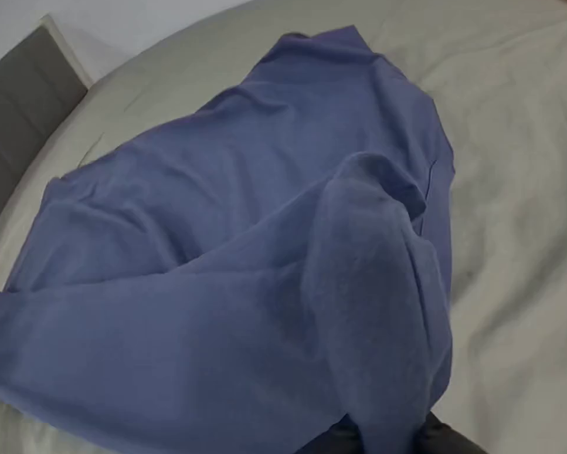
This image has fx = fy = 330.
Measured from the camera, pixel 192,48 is 0.721 meters away.
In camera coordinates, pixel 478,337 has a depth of 0.148 meters.
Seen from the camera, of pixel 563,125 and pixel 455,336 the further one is pixel 563,125.
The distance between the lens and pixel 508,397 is 0.122 meters.
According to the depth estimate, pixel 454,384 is 0.140 meters from the camera.
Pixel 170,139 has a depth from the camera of 0.385 meters.
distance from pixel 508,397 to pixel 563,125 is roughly 0.238 meters
